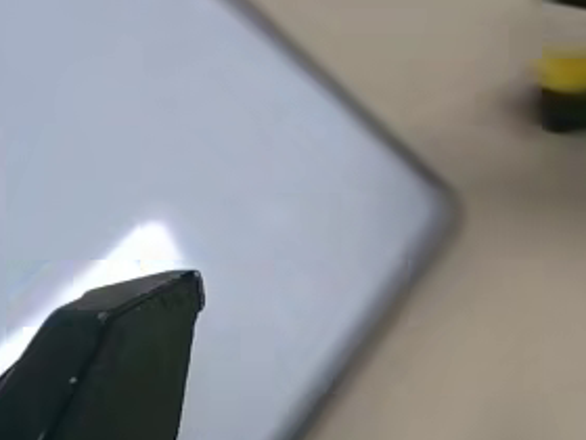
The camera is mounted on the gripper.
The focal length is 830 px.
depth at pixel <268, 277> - 20 centimetres
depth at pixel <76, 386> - 7 centimetres
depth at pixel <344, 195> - 22 centimetres
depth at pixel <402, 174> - 24 centimetres
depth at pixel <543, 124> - 31 centimetres
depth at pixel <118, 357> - 8 centimetres
